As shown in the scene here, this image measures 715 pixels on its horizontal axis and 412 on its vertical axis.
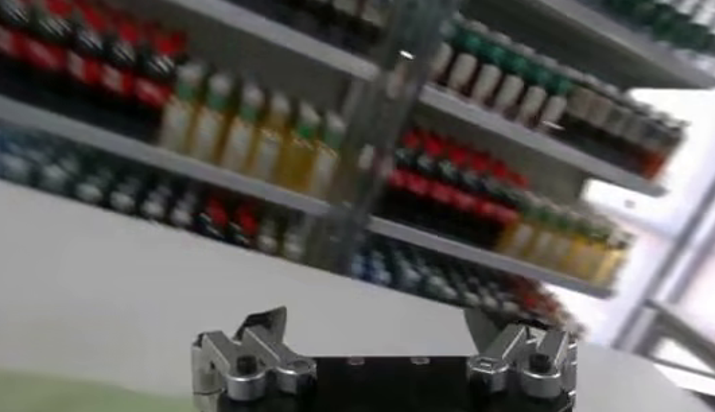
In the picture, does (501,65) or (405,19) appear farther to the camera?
(501,65)

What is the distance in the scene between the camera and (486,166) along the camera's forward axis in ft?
4.170

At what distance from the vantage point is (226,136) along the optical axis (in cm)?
106.3

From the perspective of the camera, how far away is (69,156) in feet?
3.618

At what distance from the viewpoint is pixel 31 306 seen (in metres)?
0.354

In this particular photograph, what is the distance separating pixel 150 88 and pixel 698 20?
57.95 inches

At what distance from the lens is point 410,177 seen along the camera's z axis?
1.179 meters

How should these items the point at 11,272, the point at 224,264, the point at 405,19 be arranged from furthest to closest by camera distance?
the point at 405,19, the point at 224,264, the point at 11,272

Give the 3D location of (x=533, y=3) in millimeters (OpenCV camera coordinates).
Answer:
(465, -533, 1174)

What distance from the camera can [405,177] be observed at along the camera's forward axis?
1176mm

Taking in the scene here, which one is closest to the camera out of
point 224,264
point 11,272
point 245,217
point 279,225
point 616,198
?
point 11,272

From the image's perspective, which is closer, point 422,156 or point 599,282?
point 422,156

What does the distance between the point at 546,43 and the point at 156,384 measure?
1475 mm

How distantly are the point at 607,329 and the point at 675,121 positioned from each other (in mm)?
1074

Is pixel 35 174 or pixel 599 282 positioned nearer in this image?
pixel 35 174

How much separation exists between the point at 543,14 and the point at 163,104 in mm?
1020

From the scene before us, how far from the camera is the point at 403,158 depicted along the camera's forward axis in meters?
1.160

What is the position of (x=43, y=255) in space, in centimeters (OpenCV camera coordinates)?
(-29.9, 4.7, 41.5)

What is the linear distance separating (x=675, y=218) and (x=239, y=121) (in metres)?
2.022

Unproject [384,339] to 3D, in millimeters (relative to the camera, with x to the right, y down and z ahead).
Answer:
(31, 155, 515)

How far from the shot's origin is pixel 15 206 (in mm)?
468

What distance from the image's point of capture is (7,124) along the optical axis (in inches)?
45.00

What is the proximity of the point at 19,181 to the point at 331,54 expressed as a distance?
2.486 ft
